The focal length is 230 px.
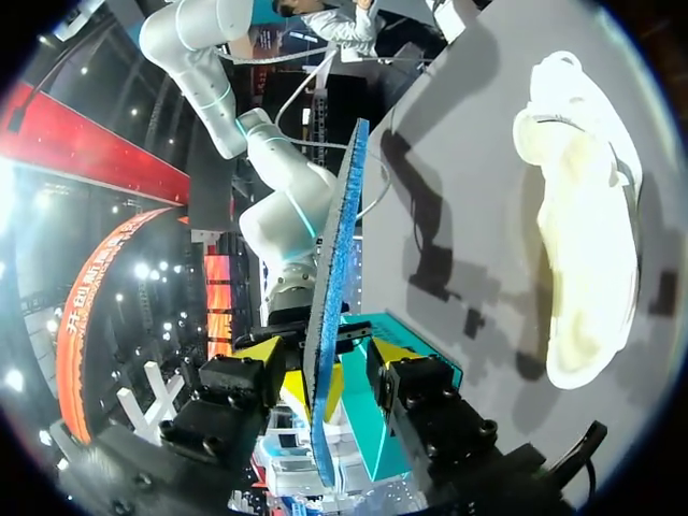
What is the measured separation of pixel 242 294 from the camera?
550.1 cm

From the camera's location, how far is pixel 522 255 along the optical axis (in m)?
0.21

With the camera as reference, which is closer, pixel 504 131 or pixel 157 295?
pixel 504 131

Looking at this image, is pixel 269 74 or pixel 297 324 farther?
pixel 269 74

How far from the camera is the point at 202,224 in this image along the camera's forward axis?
2.04 m

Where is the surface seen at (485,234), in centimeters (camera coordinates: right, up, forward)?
(22.1, 3.3, 28.5)

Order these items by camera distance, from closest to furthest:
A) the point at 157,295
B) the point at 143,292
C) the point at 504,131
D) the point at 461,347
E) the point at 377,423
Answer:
1. the point at 504,131
2. the point at 461,347
3. the point at 377,423
4. the point at 143,292
5. the point at 157,295

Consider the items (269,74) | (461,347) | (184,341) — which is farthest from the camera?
(184,341)

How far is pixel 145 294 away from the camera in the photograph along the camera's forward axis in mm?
3862

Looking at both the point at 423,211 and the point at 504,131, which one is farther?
the point at 423,211

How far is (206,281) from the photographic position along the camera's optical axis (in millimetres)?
5273

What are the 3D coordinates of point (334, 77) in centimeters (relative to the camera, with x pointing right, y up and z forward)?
(-2.0, 218.0, 213.5)

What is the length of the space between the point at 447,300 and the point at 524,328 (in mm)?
179

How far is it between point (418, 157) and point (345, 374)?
25.70 inches

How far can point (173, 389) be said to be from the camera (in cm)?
374.9

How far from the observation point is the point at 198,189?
1991mm

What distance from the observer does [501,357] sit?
0.23 meters

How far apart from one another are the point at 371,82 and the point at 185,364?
741.2 centimetres

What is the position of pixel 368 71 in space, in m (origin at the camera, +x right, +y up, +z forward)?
(0.405, 2.376, 2.171)

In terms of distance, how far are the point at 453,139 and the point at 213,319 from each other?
644.2 centimetres

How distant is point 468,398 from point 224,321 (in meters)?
6.25

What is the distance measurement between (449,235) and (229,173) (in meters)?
2.30

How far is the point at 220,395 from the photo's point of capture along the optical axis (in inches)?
2.56
